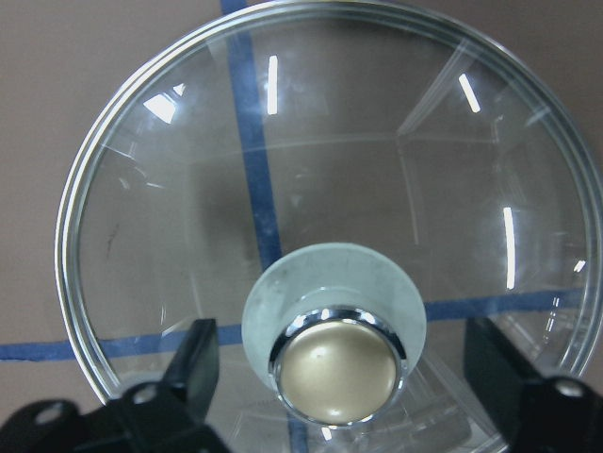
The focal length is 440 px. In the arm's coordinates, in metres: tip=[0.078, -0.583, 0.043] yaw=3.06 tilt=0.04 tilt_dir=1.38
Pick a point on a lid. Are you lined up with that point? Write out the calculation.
Lid: pixel (298, 125)
Spot straight below the gripper: (341, 332)
Error right in the picture ≈ -0.015 m
Error up in the picture ≈ 0.072 m
Picture right, in the arm's axes = (cos(yaw), sin(yaw)) = (cos(3.06), sin(3.06)) = (-0.997, 0.082)
Picture up, in the arm's axes = (-sin(yaw), cos(yaw)) = (-0.082, -0.997)
Move = error right · picture right + error up · picture up = -0.015 · (-0.997, 0.082) + 0.072 · (-0.082, -0.997) = (0.009, -0.073) m
New position = tip + move = (0.078, -0.583) + (0.009, -0.073) = (0.087, -0.656) m
Length of the move = √(0.009² + (-0.073)²) = 0.074 m
Lined up (within 0.02 m)? 0.074 ≥ 0.02, so no
